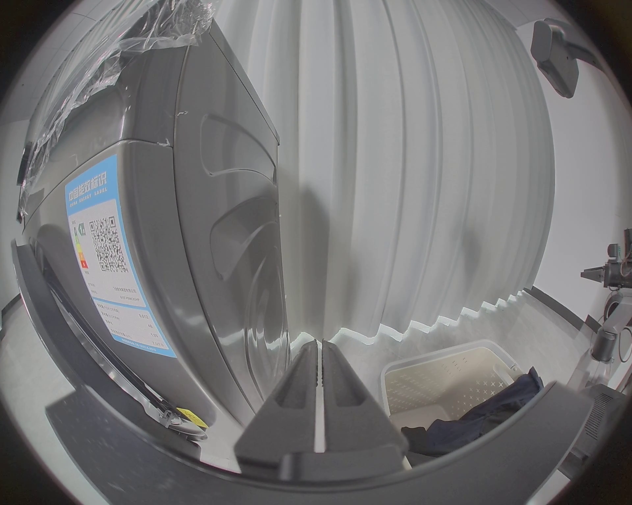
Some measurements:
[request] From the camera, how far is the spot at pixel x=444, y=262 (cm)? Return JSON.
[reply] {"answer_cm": 71.1}
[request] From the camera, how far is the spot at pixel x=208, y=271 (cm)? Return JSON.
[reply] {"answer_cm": 10.9}
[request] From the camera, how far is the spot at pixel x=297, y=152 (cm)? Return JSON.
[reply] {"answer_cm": 56.1}
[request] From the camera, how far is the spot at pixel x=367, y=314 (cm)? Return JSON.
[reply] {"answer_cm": 76.4}
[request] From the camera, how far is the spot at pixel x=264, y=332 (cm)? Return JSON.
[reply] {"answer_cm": 25.2}
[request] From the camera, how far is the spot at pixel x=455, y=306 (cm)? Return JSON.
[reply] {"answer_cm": 81.3}
